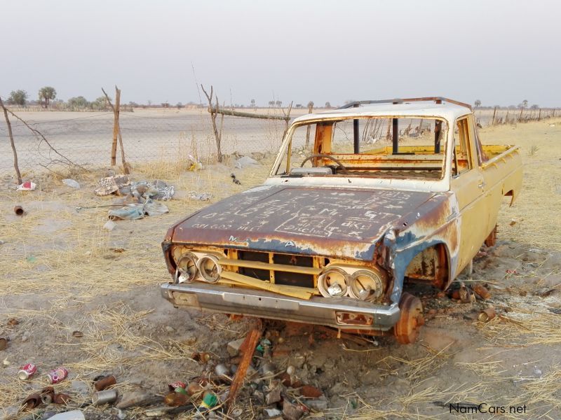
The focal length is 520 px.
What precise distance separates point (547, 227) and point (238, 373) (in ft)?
17.8

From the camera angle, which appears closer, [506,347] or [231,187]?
[506,347]

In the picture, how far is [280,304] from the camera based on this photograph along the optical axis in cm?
308

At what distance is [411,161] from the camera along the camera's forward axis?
5.18m

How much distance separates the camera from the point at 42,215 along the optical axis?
814 centimetres

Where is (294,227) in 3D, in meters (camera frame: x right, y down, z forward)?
(0.09, 0.11, 3.25)

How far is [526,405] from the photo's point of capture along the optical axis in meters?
2.99

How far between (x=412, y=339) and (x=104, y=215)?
245 inches

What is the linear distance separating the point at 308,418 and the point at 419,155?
321 centimetres

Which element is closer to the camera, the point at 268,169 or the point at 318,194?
the point at 318,194

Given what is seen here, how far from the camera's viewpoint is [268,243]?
125 inches

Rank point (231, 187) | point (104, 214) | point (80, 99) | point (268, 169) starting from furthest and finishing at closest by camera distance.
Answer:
point (80, 99) → point (268, 169) → point (231, 187) → point (104, 214)

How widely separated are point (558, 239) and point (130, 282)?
508 centimetres

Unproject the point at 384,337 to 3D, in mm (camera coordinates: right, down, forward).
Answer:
(789, 970, 3949)

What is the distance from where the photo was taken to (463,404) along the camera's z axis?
3.06 meters

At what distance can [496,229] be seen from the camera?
6500mm

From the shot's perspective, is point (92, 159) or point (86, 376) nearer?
point (86, 376)

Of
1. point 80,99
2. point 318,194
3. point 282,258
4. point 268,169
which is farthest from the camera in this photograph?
point 80,99

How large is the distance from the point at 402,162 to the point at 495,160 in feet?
2.94

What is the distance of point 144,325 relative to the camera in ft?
14.4

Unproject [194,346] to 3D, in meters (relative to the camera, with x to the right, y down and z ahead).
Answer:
(-0.67, 1.06, 4.05)

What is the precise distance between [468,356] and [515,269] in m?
2.14

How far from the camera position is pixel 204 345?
13.3ft
